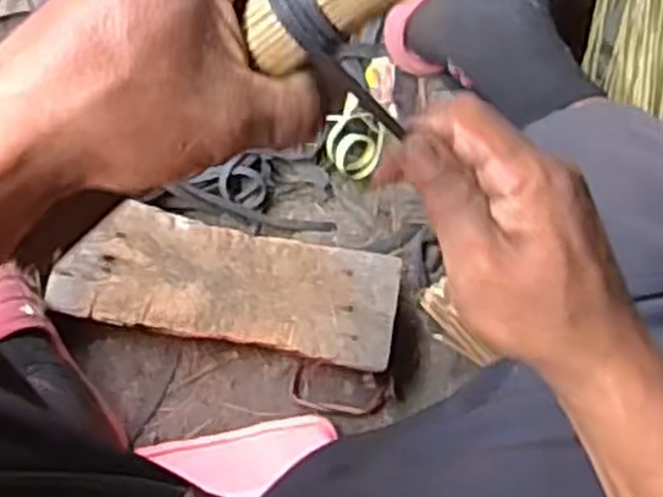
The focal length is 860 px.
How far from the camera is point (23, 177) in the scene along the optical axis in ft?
0.87

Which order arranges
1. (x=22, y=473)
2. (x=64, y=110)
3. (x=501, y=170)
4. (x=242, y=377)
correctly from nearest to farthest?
(x=64, y=110), (x=501, y=170), (x=22, y=473), (x=242, y=377)

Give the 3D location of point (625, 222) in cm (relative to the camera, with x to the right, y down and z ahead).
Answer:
(22.0, -1.9, 67.3)

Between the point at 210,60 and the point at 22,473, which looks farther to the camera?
the point at 22,473

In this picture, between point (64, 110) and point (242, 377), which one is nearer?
point (64, 110)

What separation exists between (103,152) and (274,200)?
54.6cm

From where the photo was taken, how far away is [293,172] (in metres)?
0.82

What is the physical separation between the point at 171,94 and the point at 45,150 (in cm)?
4.4

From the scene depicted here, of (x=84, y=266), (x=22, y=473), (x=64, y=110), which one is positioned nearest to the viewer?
(x=64, y=110)

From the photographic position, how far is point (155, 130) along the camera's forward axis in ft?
0.92

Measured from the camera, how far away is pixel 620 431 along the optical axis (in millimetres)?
367

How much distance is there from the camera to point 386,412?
2.726 feet

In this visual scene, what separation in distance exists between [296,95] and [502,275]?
0.375 feet

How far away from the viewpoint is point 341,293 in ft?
2.55

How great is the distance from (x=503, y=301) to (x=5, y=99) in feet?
0.68

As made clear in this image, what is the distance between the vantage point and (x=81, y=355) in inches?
29.58

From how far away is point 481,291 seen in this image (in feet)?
1.18

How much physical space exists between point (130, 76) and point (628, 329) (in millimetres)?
226

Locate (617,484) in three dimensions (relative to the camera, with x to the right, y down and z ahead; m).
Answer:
(0.121, 0.100, 0.381)

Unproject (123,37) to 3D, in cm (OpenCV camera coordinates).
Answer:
(-6.6, -6.7, 27.1)

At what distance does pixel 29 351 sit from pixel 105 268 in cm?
9.7

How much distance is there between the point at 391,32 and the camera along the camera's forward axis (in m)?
0.83

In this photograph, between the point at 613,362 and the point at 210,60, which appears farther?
the point at 613,362
